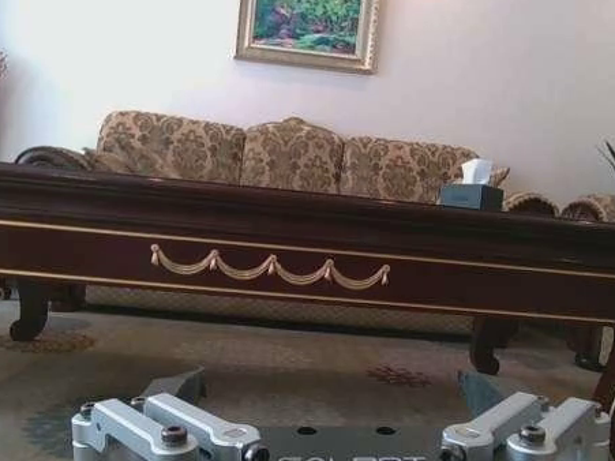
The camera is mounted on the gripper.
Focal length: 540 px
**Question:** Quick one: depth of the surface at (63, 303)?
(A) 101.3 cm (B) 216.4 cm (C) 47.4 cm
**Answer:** B

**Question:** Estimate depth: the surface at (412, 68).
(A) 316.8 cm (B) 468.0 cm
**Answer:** A

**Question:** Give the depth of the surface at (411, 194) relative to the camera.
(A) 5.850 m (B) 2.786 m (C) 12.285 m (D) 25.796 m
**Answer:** B

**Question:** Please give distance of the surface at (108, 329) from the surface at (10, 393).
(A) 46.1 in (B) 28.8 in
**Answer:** B

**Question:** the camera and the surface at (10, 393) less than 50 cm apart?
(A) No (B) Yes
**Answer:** A

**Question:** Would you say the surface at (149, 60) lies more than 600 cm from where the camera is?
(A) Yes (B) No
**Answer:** B

